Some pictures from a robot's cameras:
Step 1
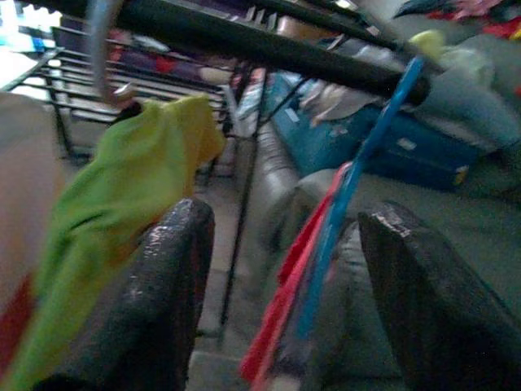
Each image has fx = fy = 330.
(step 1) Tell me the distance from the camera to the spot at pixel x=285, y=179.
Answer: 85.0 centimeters
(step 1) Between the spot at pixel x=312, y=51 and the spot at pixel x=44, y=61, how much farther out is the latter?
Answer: 59.9 centimeters
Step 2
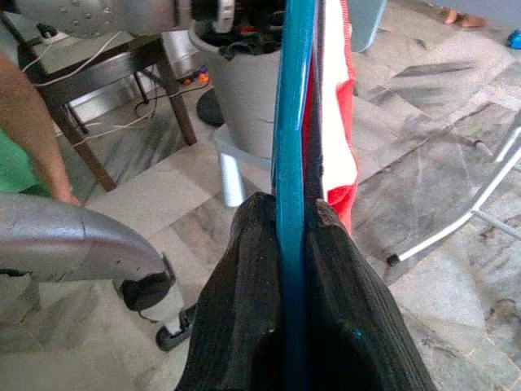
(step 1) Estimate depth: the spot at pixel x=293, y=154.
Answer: 89.7 centimeters
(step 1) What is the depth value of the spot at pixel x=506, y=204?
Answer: 84.3 centimeters
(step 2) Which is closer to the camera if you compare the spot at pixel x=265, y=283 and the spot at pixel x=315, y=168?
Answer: the spot at pixel x=265, y=283
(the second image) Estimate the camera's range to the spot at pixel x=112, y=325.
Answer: 87.4 centimeters
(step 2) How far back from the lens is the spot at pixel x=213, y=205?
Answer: 106.2 centimeters
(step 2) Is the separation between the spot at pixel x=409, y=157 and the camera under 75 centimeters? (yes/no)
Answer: no
